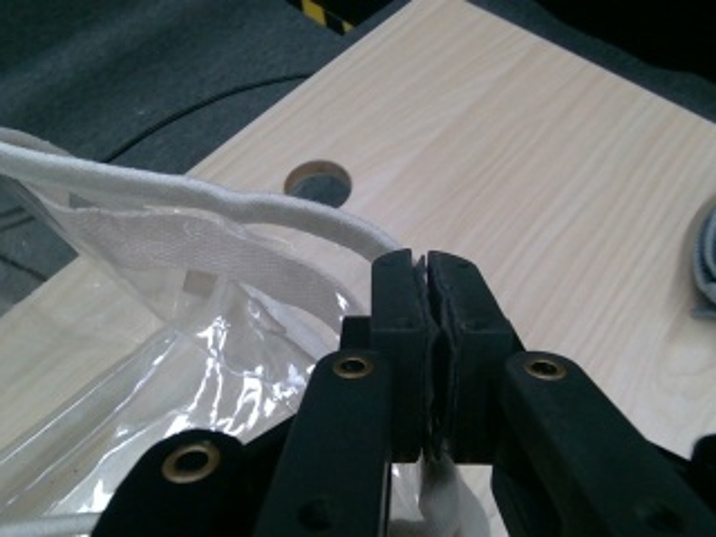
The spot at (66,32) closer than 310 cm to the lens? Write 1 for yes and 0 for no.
1
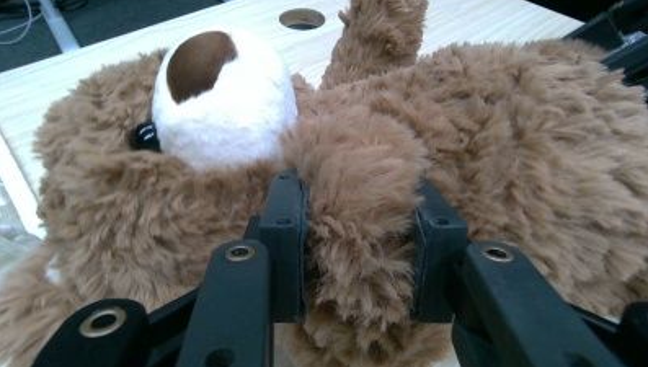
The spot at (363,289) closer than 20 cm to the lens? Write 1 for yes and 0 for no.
1
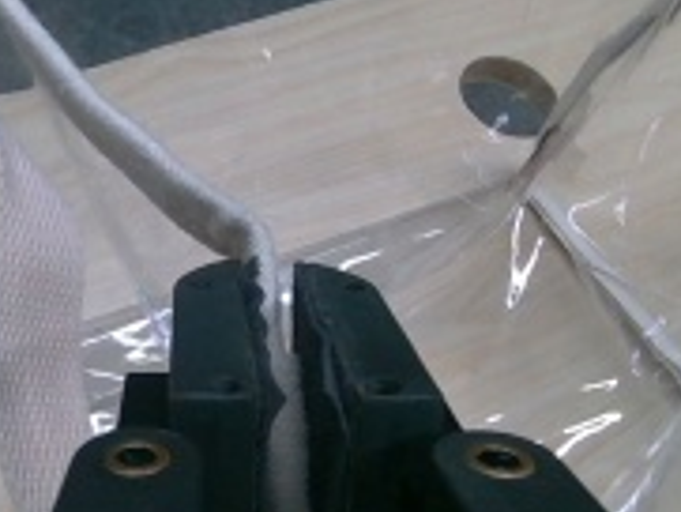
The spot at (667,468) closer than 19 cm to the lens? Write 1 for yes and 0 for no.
0
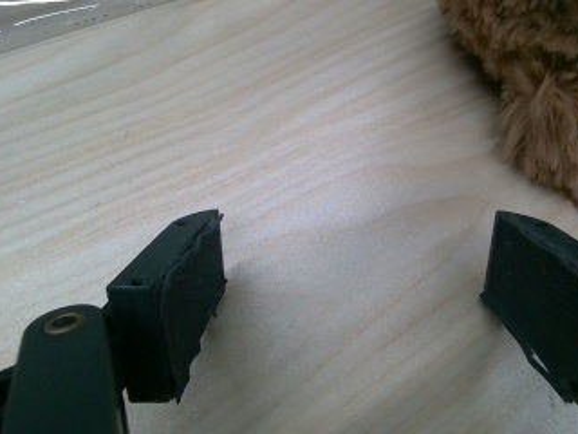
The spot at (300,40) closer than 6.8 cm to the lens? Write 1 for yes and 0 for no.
0
